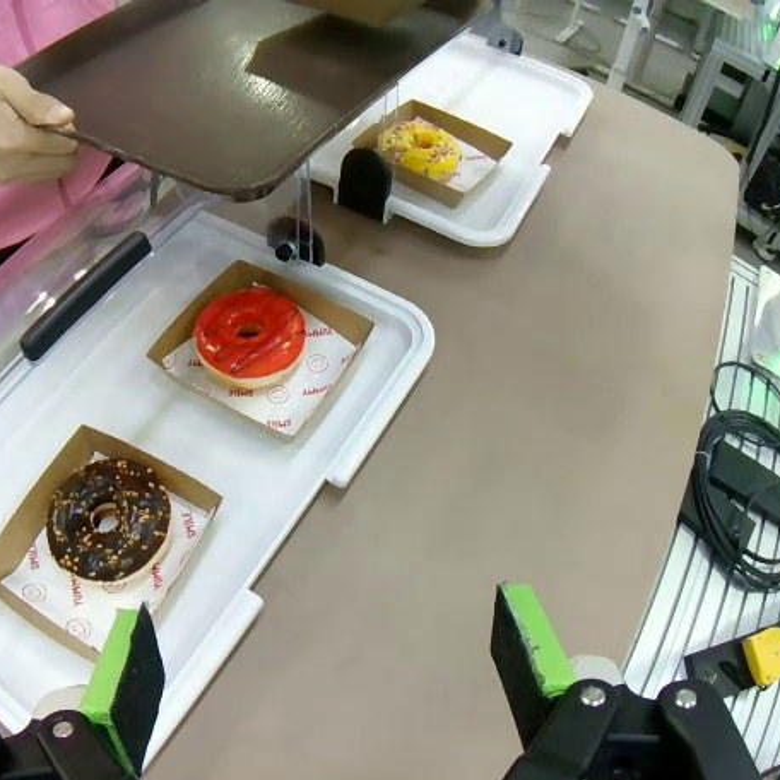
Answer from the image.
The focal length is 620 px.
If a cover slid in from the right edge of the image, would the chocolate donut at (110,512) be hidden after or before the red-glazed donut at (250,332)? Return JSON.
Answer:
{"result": "after"}
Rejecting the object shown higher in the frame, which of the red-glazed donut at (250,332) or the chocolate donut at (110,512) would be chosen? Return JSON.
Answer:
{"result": "the chocolate donut"}
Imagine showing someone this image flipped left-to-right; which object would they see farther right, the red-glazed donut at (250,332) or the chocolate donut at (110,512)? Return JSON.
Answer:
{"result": "the chocolate donut"}
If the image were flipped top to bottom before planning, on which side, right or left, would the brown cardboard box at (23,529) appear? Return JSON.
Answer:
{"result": "left"}
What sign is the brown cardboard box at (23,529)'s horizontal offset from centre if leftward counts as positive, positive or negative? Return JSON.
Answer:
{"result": "positive"}
